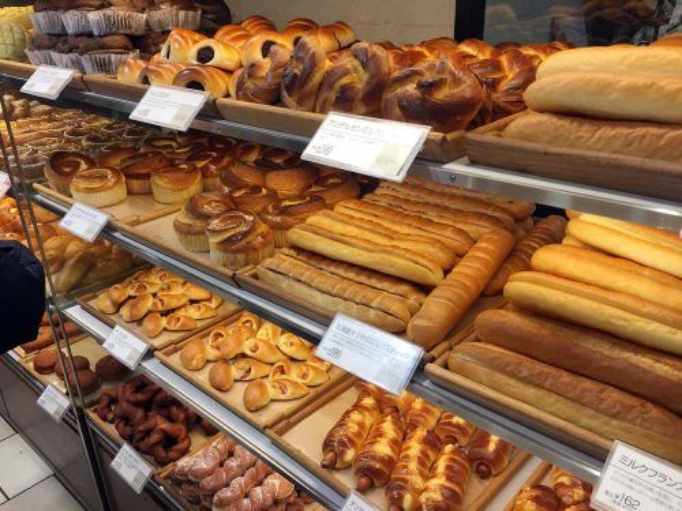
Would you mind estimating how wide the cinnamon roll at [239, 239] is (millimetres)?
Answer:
around 94 mm
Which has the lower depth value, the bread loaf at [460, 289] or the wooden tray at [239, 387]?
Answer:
the bread loaf
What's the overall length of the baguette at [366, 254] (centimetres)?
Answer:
around 19.9 cm
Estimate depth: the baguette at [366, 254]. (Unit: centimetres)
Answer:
around 112.1 cm
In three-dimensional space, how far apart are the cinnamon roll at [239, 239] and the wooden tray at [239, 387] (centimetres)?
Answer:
around 25.0 cm
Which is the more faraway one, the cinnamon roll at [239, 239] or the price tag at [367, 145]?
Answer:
the cinnamon roll
